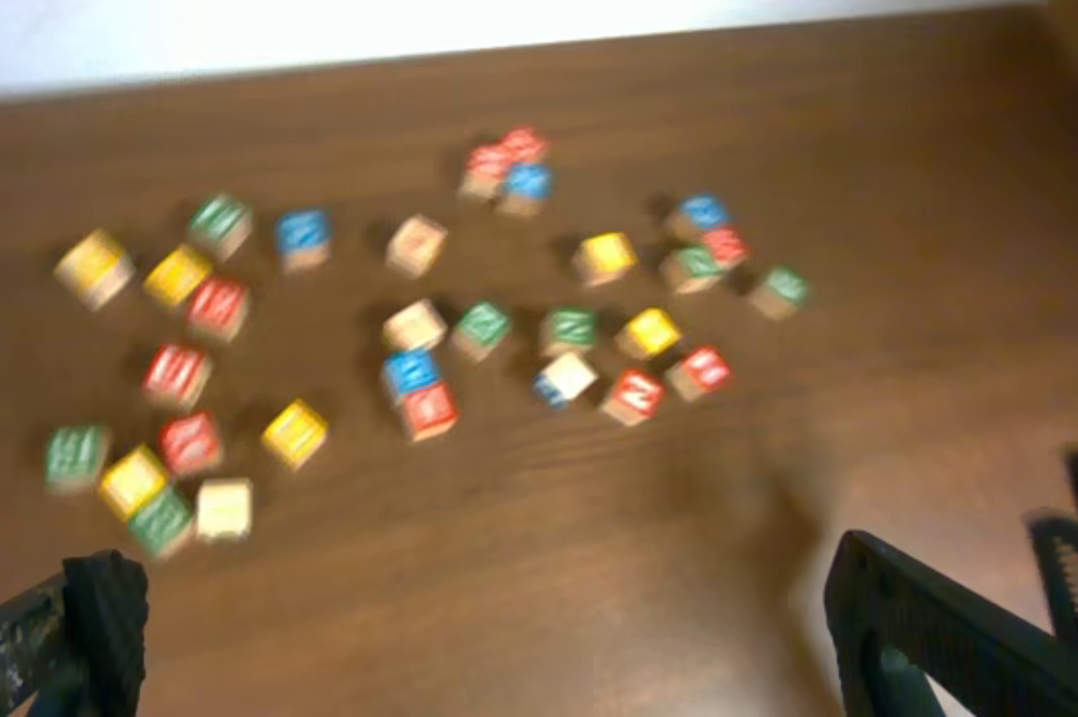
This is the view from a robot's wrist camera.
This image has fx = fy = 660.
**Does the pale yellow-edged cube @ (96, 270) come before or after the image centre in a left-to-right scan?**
before

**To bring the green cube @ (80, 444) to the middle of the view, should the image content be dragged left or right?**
right

